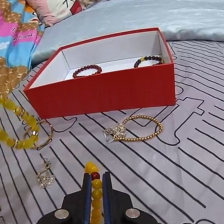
Of the red box at (105, 98) and the small silver pendant at (45, 179), the more remote from the camera is the red box.
From the viewpoint of this photo, pixel (15, 88) is 457 mm away.
As for the silver snowflake charm at (115, 133) and pixel (73, 38), the farther away is pixel (73, 38).
